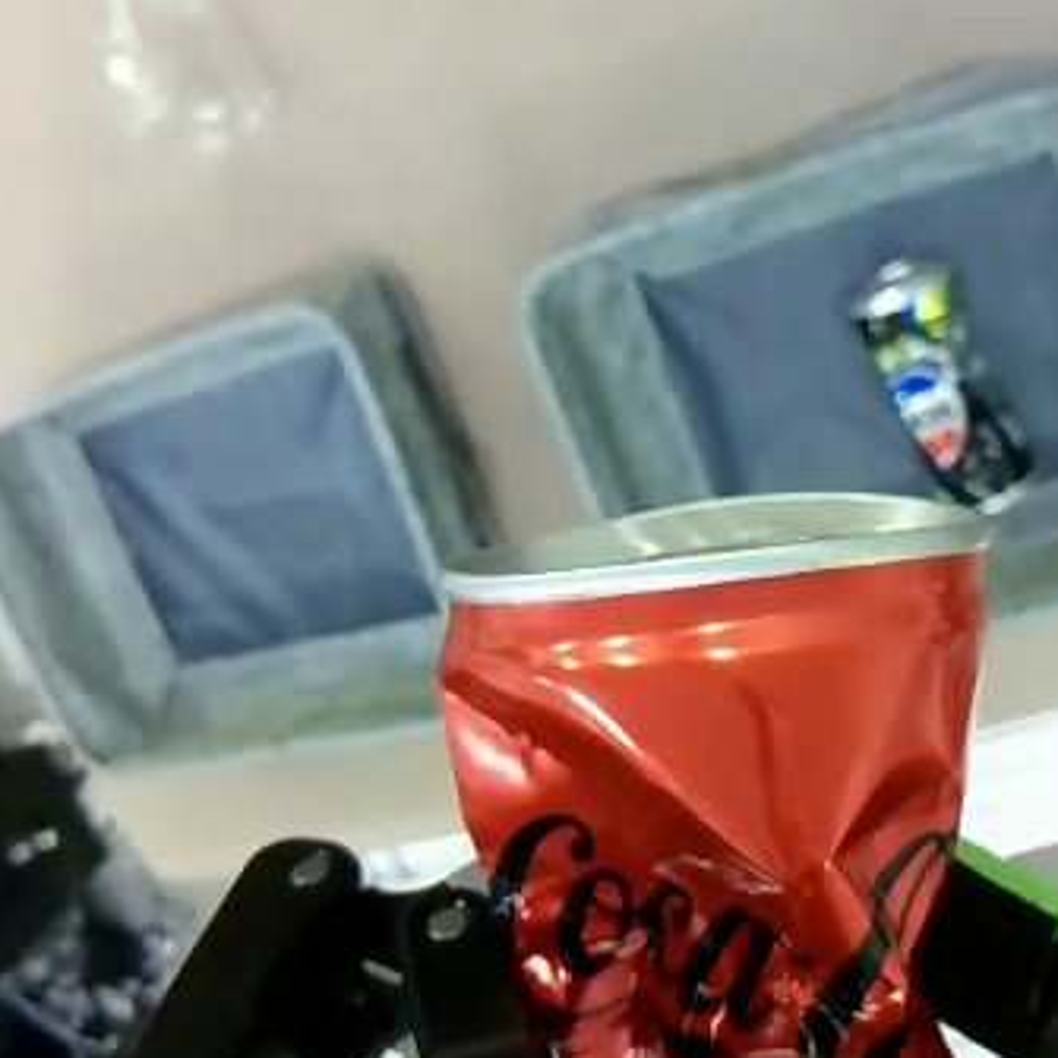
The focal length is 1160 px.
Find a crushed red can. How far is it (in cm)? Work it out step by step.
Position in the image: (709, 702)
Opposite edges: (468, 824), (955, 824)
Apparent span = 955 − 468 = 487 px
Actual span ≈ 4.6 cm
Depth = focal length × actual span / apparent span = 1160 × 4.6 / 487 = 11.0 cm
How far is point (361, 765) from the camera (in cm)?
69.0
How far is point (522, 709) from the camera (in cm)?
10.5
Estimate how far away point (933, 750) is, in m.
0.10
